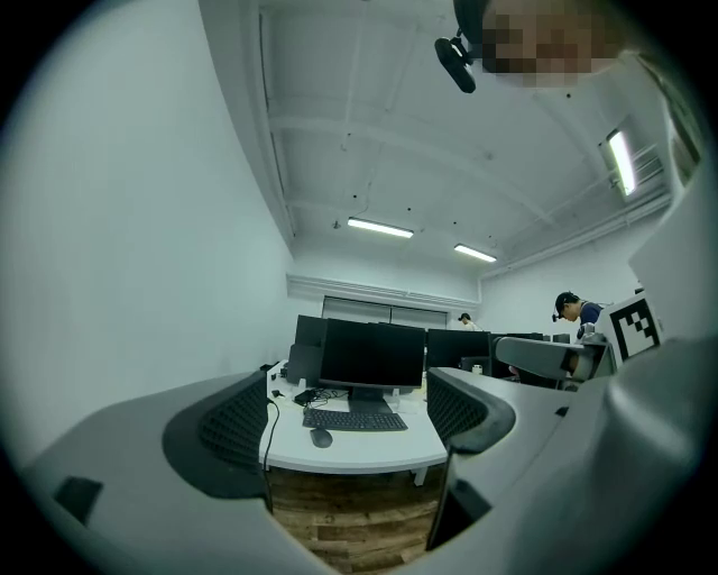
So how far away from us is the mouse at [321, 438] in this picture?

0.44m, roughly.

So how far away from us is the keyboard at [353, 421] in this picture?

0.59m, roughly.

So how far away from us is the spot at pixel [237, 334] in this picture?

1.70m, roughly.

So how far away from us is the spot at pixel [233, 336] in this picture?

1.63m, roughly.

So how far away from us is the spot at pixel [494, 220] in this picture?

2.91m, roughly.

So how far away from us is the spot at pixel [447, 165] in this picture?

2.07m, roughly.

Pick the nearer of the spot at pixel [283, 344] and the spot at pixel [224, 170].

The spot at pixel [224, 170].

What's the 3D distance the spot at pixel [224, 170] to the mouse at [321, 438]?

That's roughly 1.83m.

